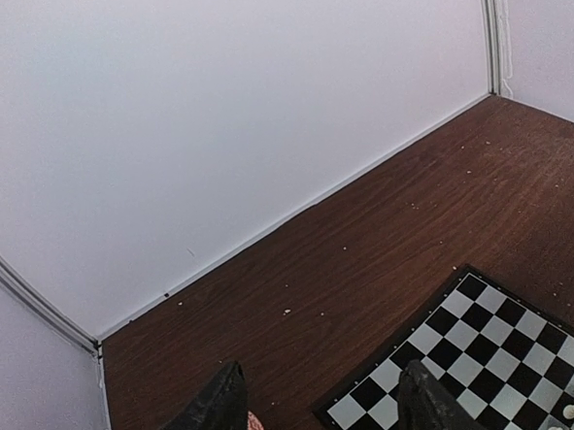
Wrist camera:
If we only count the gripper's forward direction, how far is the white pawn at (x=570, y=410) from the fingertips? 60 mm forward.
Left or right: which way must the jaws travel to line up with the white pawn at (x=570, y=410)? It's right for the white pawn at (x=570, y=410).
